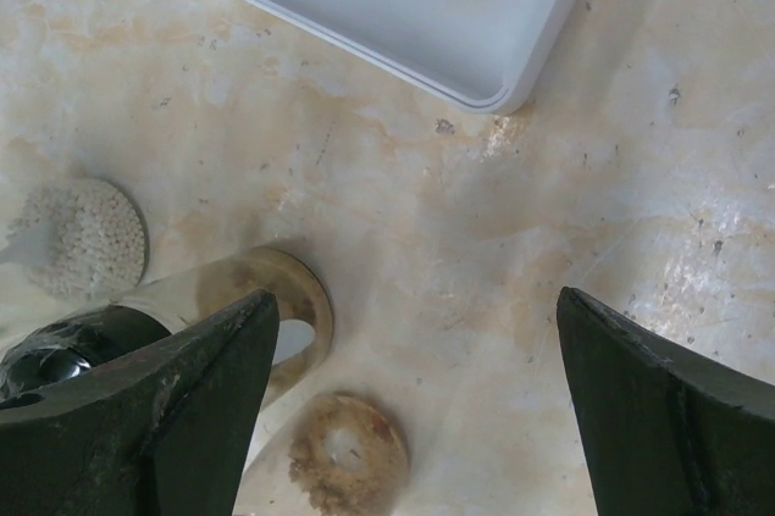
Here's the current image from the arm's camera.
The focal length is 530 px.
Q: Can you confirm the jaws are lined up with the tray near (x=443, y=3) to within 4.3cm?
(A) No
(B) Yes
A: B
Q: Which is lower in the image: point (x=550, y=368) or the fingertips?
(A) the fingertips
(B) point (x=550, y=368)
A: B
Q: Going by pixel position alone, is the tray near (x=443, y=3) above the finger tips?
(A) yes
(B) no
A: A
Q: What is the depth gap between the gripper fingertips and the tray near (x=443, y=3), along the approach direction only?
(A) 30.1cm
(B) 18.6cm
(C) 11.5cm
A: C
